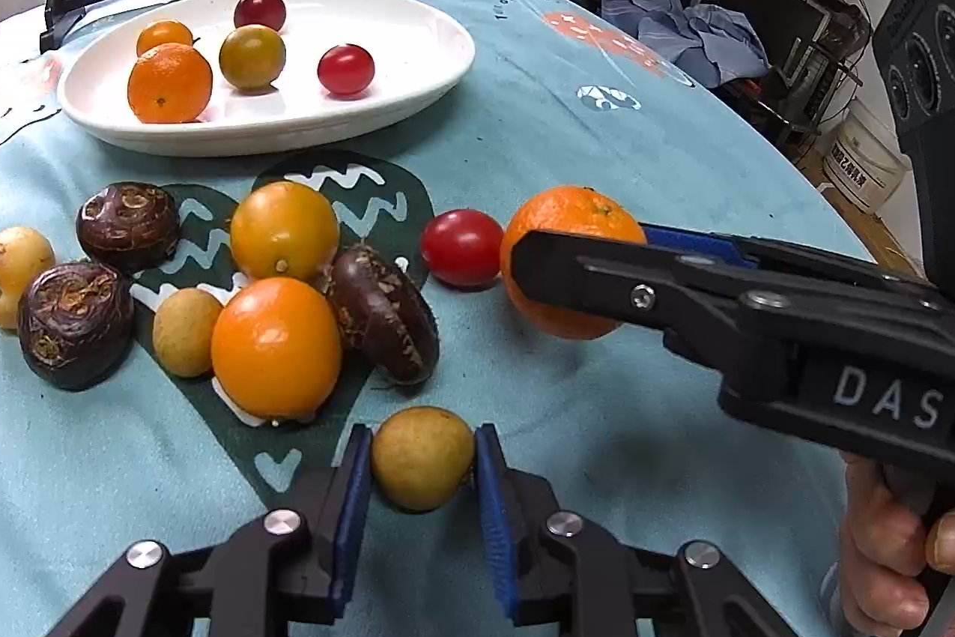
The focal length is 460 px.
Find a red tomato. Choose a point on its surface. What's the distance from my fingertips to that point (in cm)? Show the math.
Where the fingertips would meet: at (420, 438), depth: about 13.1 cm
Red tomato: at (461, 248), depth: about 15.6 cm
Ahead = object depth - fingertip depth = 15.6 - 13.1 = 2.5 cm
Right of the fingertips: about 1.4 cm
Down from the fingertips: about -5.9 cm
Straight-line distance = sqrt(ahead^2 + right^2 + down^2) = sqrt(2.5^2 + 1.4^2 + (-5.9)^2) = 6.6 cm
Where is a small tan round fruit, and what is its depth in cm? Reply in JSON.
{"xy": [421, 465], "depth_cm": 10.8}
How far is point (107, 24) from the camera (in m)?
0.31
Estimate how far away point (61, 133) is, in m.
0.20
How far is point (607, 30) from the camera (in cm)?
42.1
